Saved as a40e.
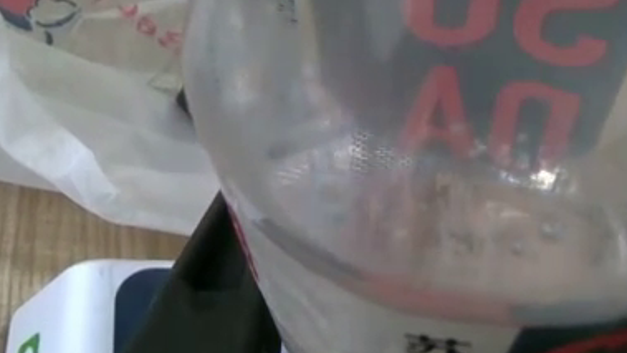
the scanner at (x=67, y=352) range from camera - 16.1 cm.
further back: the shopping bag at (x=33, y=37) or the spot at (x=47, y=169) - The shopping bag at (x=33, y=37).
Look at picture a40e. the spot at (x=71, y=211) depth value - 23.2 cm.
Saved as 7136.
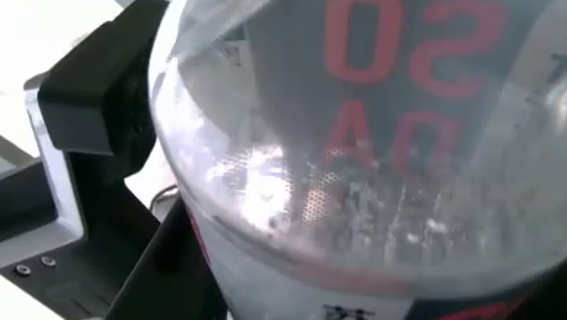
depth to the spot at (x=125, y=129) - 16.2 cm.
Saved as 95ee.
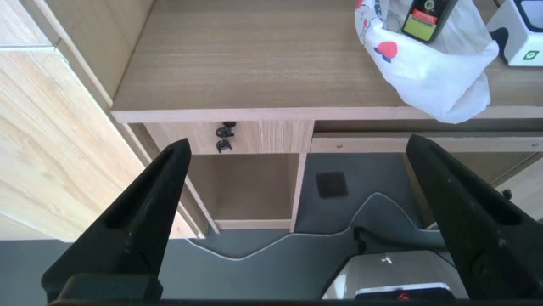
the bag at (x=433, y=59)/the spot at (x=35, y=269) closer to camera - The bag at (x=433, y=59).
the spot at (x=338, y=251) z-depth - 100.1 cm.
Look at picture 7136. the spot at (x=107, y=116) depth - 15.2 cm.
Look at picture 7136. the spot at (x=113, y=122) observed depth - 15.6 cm.
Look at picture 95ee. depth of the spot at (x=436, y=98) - 37.6 cm.
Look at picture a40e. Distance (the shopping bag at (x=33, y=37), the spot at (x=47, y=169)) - 9.8 cm.
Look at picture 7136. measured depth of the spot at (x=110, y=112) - 15.3 cm.
